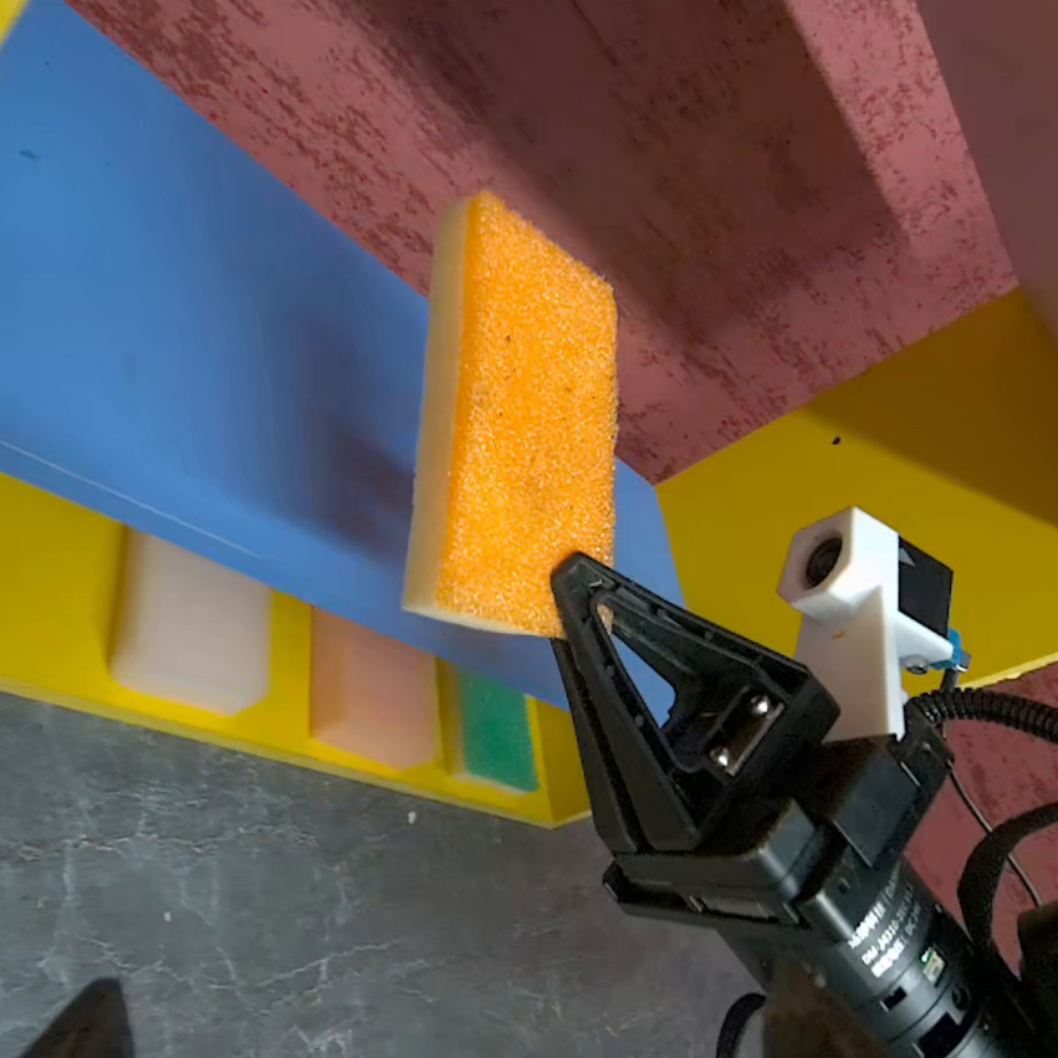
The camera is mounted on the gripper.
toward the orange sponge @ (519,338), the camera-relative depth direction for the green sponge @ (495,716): closer
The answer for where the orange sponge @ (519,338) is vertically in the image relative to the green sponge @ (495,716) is up.
